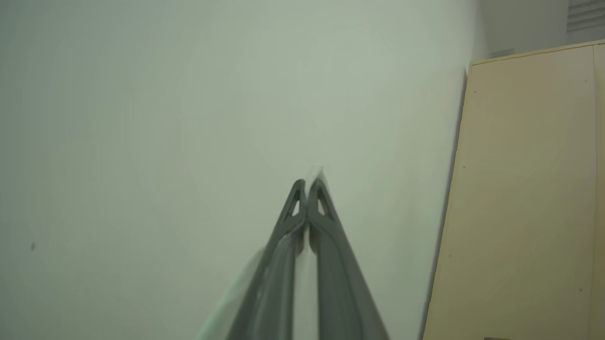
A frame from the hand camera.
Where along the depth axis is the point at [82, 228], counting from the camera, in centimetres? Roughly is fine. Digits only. 25
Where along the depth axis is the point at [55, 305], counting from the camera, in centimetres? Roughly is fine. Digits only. 23
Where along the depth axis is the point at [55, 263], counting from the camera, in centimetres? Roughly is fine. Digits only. 23
